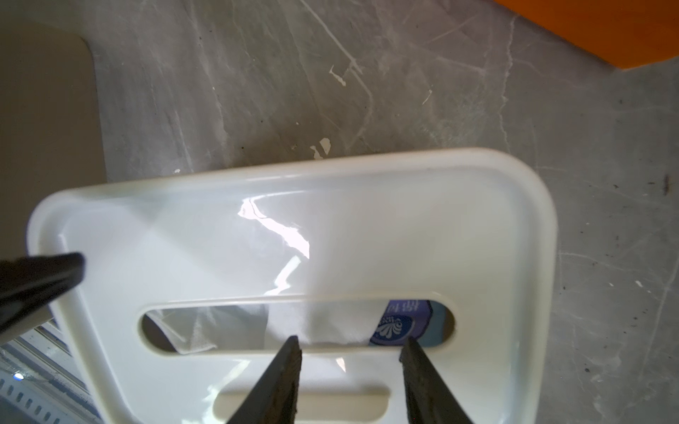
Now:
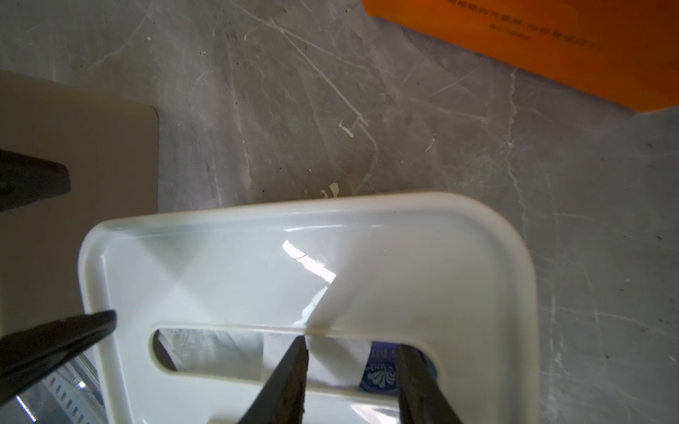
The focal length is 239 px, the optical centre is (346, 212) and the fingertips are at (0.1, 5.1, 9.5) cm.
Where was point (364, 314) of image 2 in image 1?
[372, 274]
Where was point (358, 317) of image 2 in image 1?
[366, 277]
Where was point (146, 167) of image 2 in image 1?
[85, 118]
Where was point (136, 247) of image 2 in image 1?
[101, 222]
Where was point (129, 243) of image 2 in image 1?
[92, 218]
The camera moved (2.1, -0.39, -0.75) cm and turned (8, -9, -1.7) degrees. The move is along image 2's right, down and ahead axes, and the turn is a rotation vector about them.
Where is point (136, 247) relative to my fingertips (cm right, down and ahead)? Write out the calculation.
In image 1: (101, 222)
Lens distortion: small
With the camera's turn undone = (101, 222) rotated by (-8, 9, 1.7) degrees = (165, 246)
Disparity in x = 165 - 136 = 29 px
Pixels from centre = 165 - 346 = -181 px
Depth = (focal length * move right - pixels from centre * move ahead) / disparity = (239 * 2.1 - (-181) * (-0.75)) / 29 = (501.9 - 135.75) / 29 = 366.15 / 29 = 12.6 cm
Right of the camera = (x - centre x) * depth / focal length = (136 - 346) * 12.6 / 239 = -11.1 cm
Down from the camera = (y - centre y) * depth / focal length = (247 - 212) * 12.6 / 239 = 1.8 cm
From the fingertips = (right, down, depth) - fingertips = (-11.1, 1.8, 12.6) - (0.1, 5.1, 9.5) = (-11.2, -3.3, 3.1) cm
Would closing now pinch that exact spot? no
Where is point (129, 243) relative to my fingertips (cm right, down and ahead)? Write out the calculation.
In image 1: (92, 218)
Lens distortion: small
With the camera's turn undone = (92, 218) rotated by (-8, 9, 1.7) degrees = (158, 243)
Disparity in x = 158 - 129 = 29 px
Pixels from centre = 158 - 346 = -188 px
Depth = (focal length * move right - pixels from centre * move ahead) / disparity = (239 * 2.1 - (-188) * (-0.75)) / 29 = (501.9 - 141) / 29 = 360.9 / 29 = 12.4 cm
Right of the camera = (x - centre x) * depth / focal length = (129 - 346) * 12.4 / 239 = -11.3 cm
Down from the camera = (y - centre y) * depth / focal length = (243 - 212) * 12.4 / 239 = 1.6 cm
From the fingertips = (right, down, depth) - fingertips = (-11.3, 1.6, 12.4) - (0.1, 5.1, 9.5) = (-11.4, -3.5, 2.9) cm
Would closing now pinch that exact spot? no
